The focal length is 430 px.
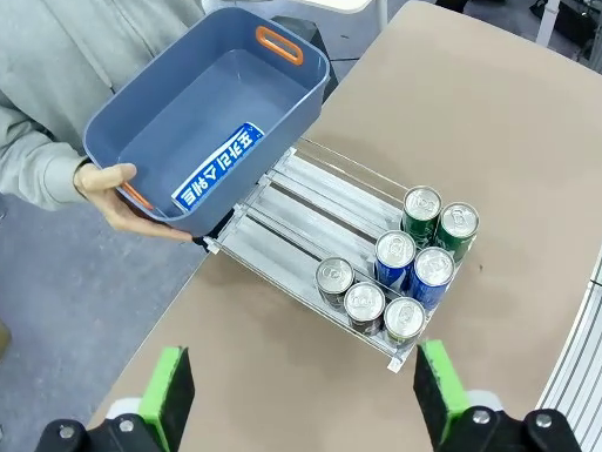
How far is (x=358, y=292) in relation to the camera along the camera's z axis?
531 mm

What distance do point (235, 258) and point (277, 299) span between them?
0.106 meters

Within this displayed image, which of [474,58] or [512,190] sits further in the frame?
[474,58]

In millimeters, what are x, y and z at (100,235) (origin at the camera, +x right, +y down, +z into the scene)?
(-962, 47, 1870)

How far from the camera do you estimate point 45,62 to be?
467mm

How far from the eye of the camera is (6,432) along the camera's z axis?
4.905 ft

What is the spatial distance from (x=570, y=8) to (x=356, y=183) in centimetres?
229.8

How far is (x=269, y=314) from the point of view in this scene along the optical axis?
26.22 inches

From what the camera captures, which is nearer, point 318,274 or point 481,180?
point 318,274

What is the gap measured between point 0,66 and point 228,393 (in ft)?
1.918

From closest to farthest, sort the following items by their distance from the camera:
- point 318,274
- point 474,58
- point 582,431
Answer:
1. point 318,274
2. point 582,431
3. point 474,58

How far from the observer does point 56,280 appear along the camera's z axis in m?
1.807

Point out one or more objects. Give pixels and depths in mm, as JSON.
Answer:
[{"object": "dispenser", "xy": [322, 187], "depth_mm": 738}]

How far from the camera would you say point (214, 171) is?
1.703ft

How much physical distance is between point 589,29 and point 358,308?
7.925ft

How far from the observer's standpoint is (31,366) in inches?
64.18

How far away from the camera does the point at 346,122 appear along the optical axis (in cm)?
79.1

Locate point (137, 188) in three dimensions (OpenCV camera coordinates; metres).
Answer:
(-0.220, -0.050, 0.540)
